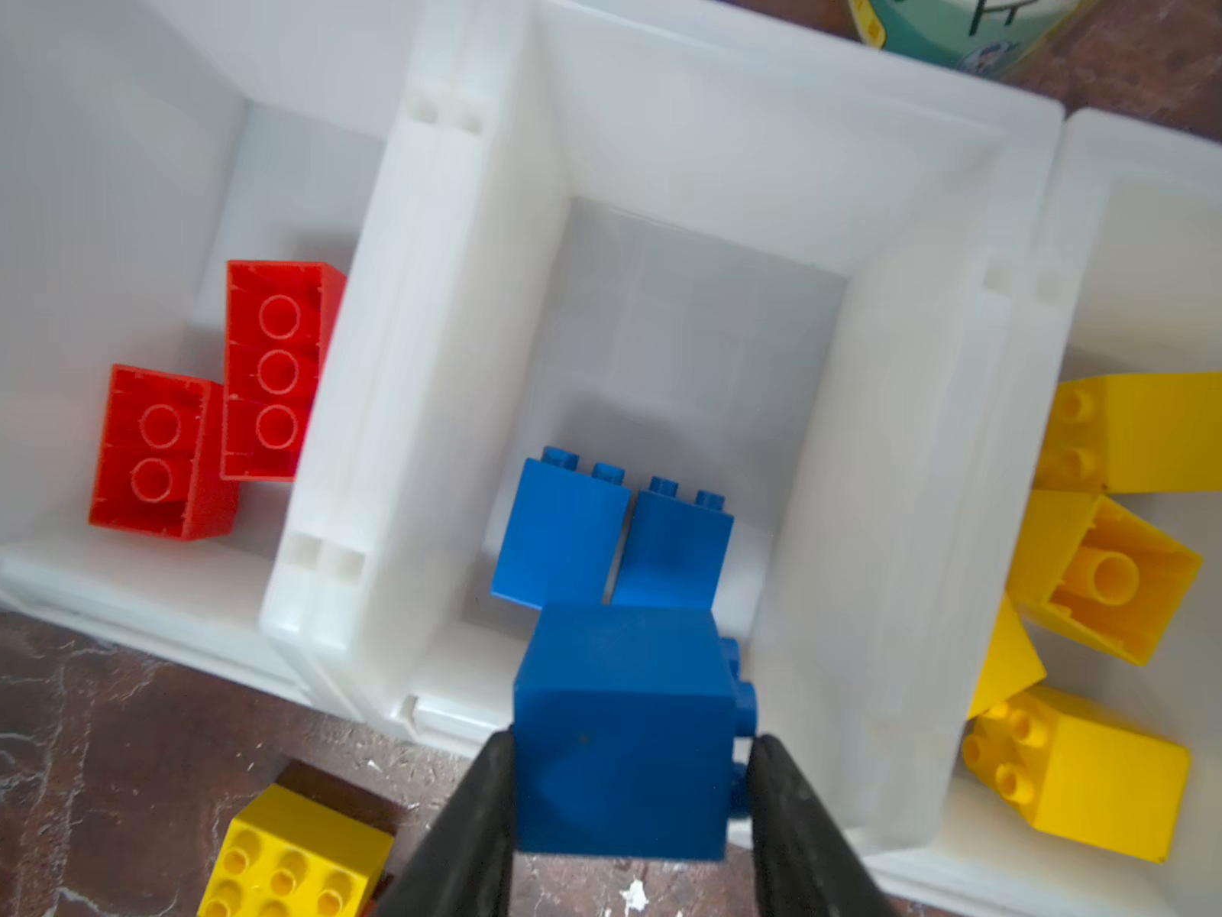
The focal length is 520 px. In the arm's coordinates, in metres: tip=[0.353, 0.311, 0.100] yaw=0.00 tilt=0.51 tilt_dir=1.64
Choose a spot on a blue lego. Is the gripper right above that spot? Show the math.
Blue lego: at (623, 715)
Spot straight below the gripper: (621, 756)
Gap right in the image ≈ 0.001 m
Gap up in the image ≈ 0.010 m
Image right, in the arm's axes = (cos(yaw), sin(yaw)) = (cos(0.00), sin(0.00)) = (1.000, 0.000)
Image up, in the arm's axes = (-sin(yaw), cos(yaw)) = (0.000, 1.000)
Move = gap right * image right + gap up * image up = 0.001 * (1.000, 0.000) + 0.010 * (0.000, 1.000) = (0.001, 0.010) m
New position = tip + move = (0.353, 0.311) + (0.001, 0.010) = (0.354, 0.321) m
Length of the move = sqrt(0.001^2 + 0.010^2) = 0.010 m
Lined up (within 0.02 m)? 0.010 < 0.02, so yes
